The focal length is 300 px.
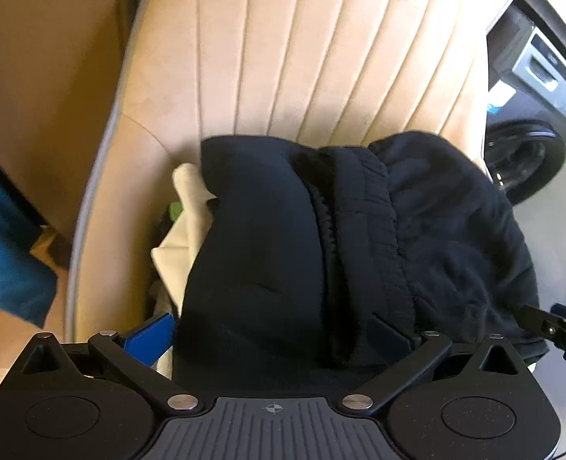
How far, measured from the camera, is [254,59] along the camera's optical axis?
228 millimetres

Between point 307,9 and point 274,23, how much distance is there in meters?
0.03

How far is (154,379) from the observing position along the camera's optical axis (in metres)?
0.07

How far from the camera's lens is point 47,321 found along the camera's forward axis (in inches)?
24.41

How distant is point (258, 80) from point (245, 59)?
2.5 centimetres

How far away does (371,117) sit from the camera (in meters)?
0.30

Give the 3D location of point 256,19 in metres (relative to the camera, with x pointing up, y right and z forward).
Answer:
(0.176, -0.019, 0.203)

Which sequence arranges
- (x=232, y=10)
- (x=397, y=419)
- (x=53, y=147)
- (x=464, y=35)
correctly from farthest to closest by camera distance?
(x=53, y=147) > (x=464, y=35) > (x=232, y=10) > (x=397, y=419)

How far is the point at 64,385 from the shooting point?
5.3cm

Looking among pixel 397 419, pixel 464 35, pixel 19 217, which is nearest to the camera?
pixel 397 419

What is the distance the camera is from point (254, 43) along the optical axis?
0.715ft

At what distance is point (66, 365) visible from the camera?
0.06m

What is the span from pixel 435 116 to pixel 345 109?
118 mm

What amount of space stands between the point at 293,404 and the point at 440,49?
13.99 inches

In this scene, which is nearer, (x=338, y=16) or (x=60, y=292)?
(x=338, y=16)

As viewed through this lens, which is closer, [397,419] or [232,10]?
[397,419]

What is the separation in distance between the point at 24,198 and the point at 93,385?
87.0 cm

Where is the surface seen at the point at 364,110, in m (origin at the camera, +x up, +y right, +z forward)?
(0.127, 0.087, 0.290)

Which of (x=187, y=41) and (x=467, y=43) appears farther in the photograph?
(x=467, y=43)

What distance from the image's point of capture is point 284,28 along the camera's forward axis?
21.4cm

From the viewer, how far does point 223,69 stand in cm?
22.9

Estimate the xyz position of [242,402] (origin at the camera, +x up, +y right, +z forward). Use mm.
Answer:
(-39, -9, 60)

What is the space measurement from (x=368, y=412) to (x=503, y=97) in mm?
531
